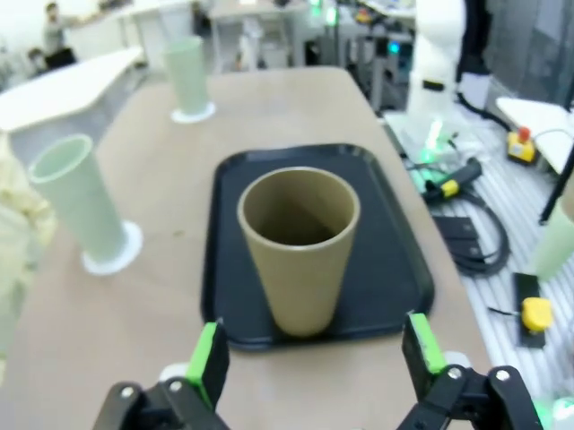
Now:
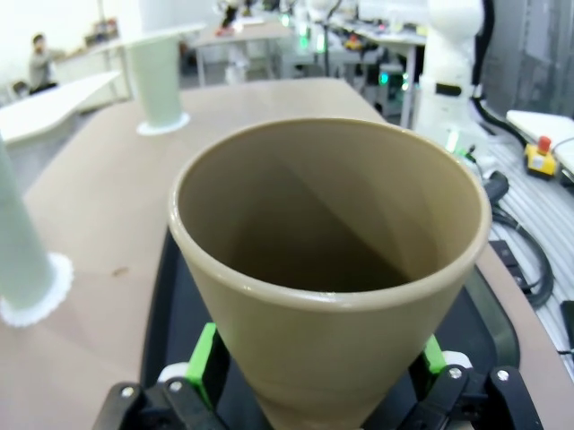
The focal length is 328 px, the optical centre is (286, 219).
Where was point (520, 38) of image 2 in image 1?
[533, 12]
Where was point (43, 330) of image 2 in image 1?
[125, 275]
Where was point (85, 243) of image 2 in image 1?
[147, 213]
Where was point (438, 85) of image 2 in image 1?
[424, 81]
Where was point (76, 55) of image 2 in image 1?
[91, 21]
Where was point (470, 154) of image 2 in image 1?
[452, 140]
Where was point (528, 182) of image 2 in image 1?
[506, 166]
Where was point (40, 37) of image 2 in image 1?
[54, 5]
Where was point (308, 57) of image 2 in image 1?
[319, 29]
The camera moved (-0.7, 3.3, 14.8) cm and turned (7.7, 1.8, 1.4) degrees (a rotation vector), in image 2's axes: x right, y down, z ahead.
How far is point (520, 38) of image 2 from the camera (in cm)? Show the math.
In image 1: (533, 12)
Lens distortion: too large to triangulate
Depth by eye ≈ 240.9 cm
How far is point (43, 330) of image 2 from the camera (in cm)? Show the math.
In image 1: (125, 275)
Lens distortion: too large to triangulate
Depth by eye ≈ 21.6 cm
